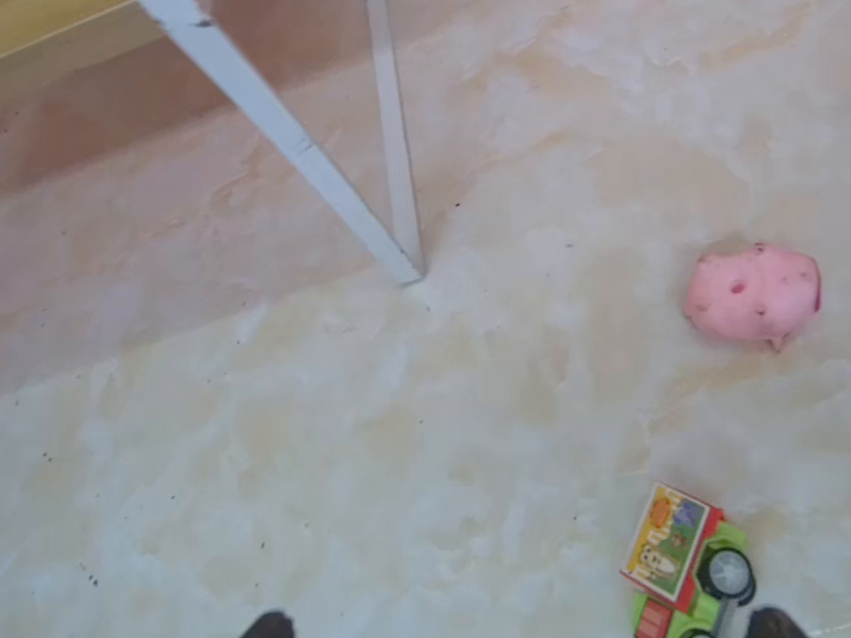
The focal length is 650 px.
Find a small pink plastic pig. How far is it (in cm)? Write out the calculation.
Location: (752, 297)
Opposite edges: (692, 278), (818, 308)
Apparent size = √((818 − 692)² + (308 − 278)²) = 130 px
Real size ≈ 4.3 cm
Distance from the camera = focal length × real size / apparent size = 650 × 4.3 / 130 = 21.5 cm
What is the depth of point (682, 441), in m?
0.237
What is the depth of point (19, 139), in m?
0.424
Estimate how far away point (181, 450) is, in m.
0.292
